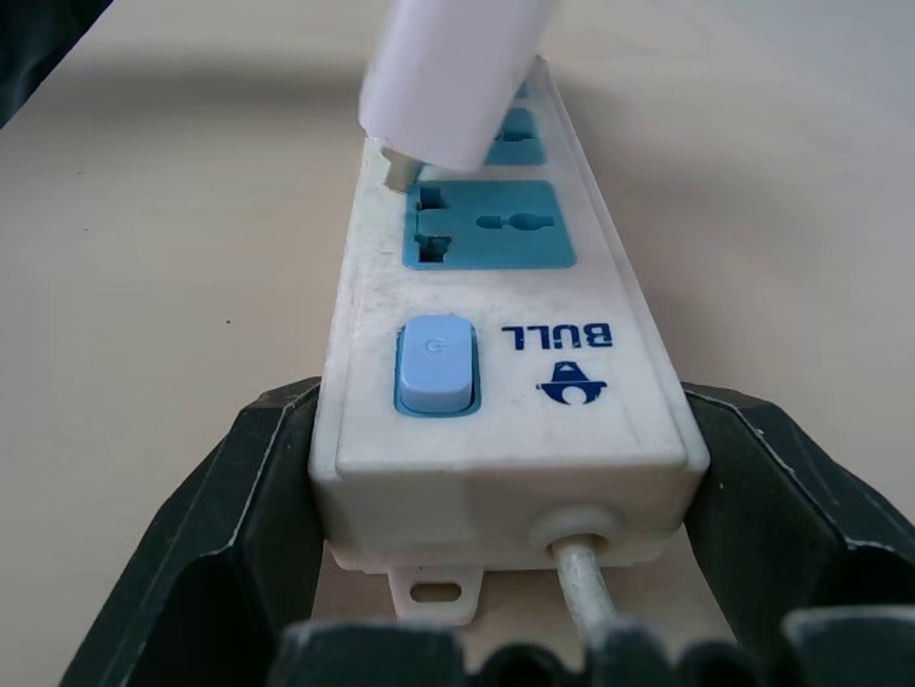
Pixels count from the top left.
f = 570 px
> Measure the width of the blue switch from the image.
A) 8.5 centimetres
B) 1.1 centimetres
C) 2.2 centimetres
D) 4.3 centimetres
B)
